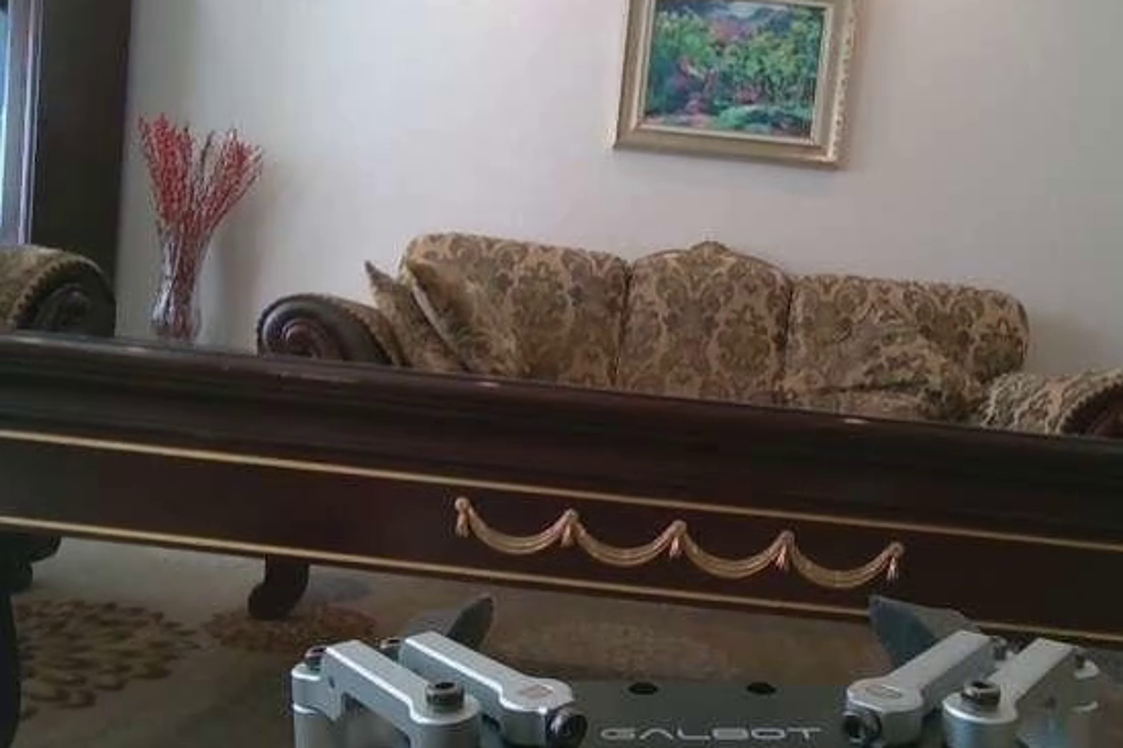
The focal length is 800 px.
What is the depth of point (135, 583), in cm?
162.0
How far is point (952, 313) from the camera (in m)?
2.448
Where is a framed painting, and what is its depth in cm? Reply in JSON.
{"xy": [738, 56], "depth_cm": 273.3}
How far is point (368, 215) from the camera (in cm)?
281.3
